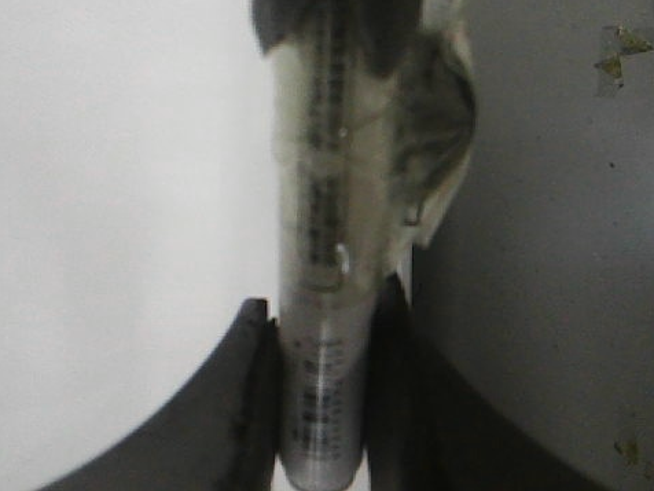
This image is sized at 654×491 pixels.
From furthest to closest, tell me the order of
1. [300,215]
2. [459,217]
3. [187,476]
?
[459,217] > [300,215] > [187,476]

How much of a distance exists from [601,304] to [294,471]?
911 millimetres

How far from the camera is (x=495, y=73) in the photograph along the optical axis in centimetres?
98.6

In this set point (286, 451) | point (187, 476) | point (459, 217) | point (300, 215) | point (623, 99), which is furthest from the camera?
point (459, 217)

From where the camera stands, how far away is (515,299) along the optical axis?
0.98 m

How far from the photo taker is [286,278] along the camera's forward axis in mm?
97

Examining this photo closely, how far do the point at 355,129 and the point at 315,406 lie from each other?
0.149 feet

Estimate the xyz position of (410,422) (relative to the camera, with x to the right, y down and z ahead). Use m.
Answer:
(0.011, 0.022, 0.088)

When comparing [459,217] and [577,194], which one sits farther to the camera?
[459,217]

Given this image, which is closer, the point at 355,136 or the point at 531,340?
the point at 355,136

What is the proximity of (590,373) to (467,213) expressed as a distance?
0.28 m

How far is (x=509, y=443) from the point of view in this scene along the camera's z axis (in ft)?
0.26

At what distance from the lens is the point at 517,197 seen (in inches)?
38.52

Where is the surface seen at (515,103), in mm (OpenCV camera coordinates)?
(276, -207, 975)

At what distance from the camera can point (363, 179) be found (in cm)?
8.7

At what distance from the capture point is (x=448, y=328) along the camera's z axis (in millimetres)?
1025

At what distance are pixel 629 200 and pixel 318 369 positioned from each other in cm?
91.9

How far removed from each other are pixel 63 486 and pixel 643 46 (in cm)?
99.9

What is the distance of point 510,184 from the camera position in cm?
98.2

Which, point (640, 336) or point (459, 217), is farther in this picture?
point (459, 217)

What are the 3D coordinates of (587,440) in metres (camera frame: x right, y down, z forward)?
(0.358, 0.267, 0.954)

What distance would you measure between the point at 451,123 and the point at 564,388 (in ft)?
3.10

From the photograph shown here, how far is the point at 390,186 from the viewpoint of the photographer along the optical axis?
9.4 cm
